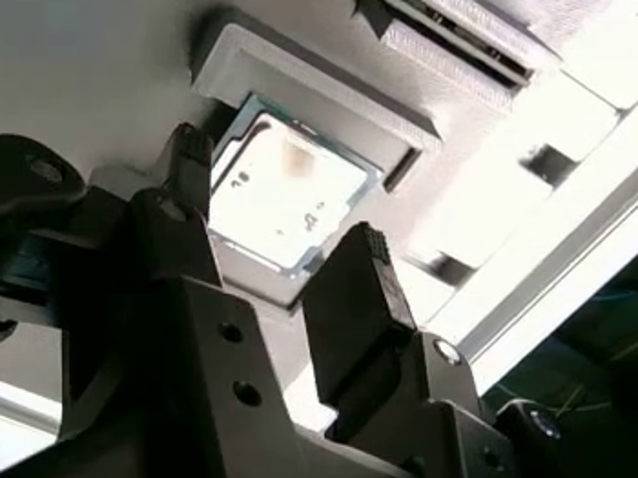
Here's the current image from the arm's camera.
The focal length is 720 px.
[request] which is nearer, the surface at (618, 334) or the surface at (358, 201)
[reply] The surface at (358, 201), I think.
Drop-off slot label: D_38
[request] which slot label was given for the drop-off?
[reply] D_38
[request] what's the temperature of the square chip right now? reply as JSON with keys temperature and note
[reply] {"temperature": null, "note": "can't tell temperature from a photo"}
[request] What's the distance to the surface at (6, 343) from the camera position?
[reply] Roughly 8.1 in from the viewpoint.
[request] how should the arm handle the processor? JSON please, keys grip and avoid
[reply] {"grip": "hold lightly by opposite edges", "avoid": "touching the contacts on the underside or squeezing hard"}
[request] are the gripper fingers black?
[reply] Yes, they're black.
